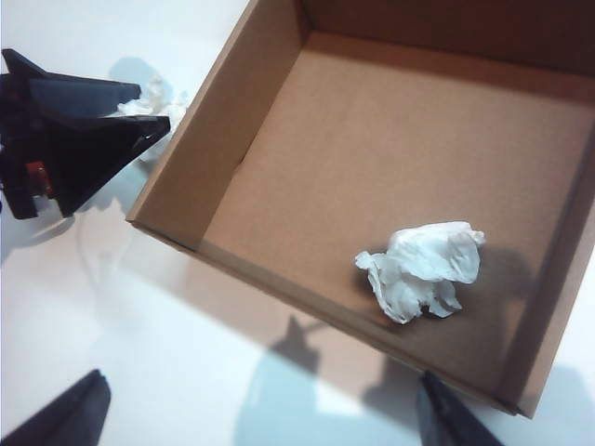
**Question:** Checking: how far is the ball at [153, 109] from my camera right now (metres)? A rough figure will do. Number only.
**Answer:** 0.31

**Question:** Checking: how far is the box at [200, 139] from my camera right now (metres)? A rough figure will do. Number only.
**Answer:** 0.25

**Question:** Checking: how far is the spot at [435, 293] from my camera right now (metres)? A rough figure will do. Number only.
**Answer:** 0.20

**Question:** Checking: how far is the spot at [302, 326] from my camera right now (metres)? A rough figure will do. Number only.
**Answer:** 0.24

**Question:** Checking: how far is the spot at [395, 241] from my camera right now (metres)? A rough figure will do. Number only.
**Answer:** 0.21

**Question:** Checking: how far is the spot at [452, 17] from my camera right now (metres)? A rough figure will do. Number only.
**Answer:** 0.24

